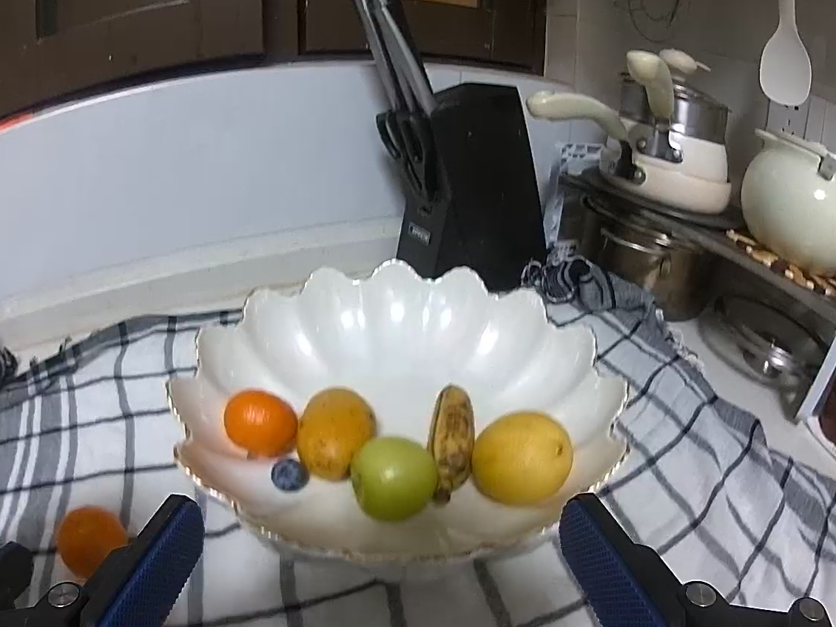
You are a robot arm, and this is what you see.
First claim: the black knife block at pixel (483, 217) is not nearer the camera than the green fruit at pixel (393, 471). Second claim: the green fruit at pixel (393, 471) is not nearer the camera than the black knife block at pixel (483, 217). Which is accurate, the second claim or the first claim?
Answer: the first claim
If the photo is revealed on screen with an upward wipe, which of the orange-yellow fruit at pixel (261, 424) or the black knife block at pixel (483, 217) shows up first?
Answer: the orange-yellow fruit
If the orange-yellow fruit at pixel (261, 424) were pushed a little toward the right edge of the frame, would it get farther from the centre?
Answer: no
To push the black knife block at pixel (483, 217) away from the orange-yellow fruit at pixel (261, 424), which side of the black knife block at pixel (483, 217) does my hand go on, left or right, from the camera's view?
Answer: left
